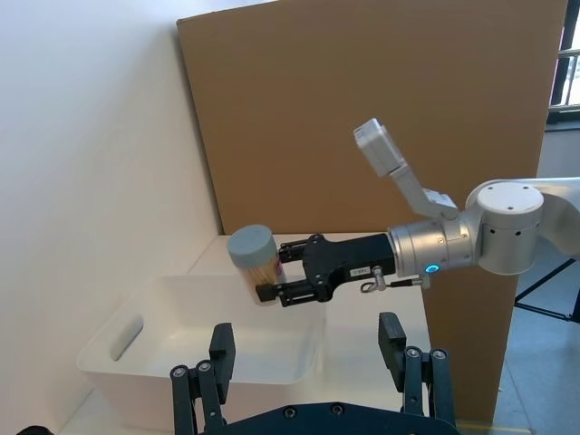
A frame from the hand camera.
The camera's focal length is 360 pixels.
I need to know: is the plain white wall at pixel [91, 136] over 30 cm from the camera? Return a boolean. True
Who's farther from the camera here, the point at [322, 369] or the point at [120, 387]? The point at [322, 369]
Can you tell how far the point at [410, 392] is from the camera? Approx. 14.1 cm
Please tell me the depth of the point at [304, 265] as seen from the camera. Approx. 39.3 cm
